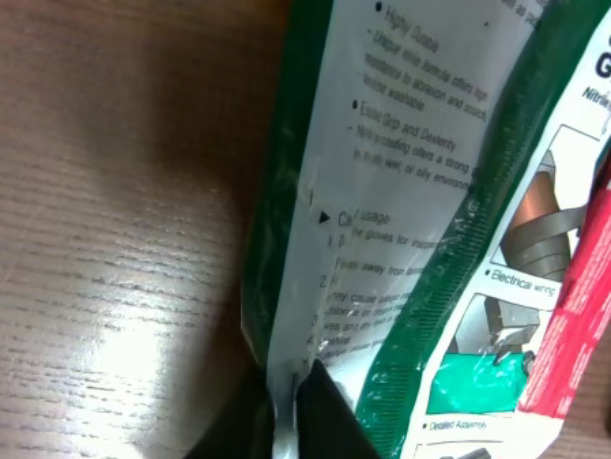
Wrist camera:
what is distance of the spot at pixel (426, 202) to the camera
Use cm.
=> 12.0
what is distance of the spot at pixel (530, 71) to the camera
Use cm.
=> 11.9
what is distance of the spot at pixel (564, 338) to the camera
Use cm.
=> 15.3
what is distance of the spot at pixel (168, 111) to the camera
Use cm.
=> 12.0
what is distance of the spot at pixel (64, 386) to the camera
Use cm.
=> 13.4
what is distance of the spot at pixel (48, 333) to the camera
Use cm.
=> 12.9
